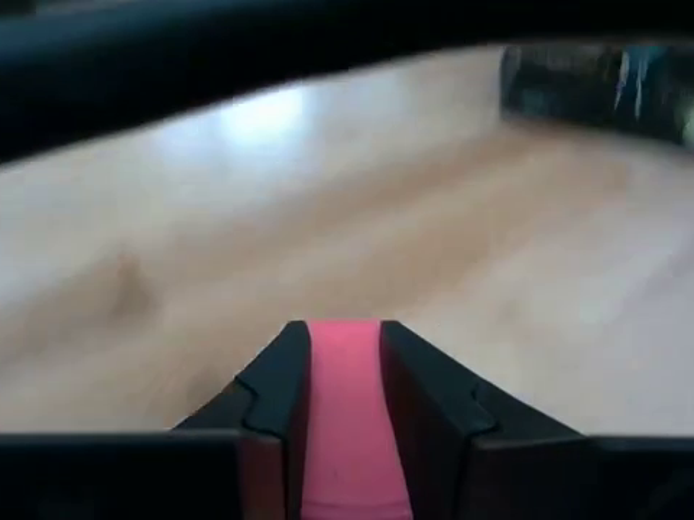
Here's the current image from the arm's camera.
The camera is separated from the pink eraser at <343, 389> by 9.2cm.
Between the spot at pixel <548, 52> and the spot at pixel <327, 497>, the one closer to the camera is the spot at pixel <327, 497>.
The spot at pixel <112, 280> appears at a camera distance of 14.6cm.
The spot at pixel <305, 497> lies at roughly 7.7cm from the camera.
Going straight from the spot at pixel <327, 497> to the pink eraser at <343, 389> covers 2.1cm.
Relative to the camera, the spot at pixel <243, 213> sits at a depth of 18.3cm.
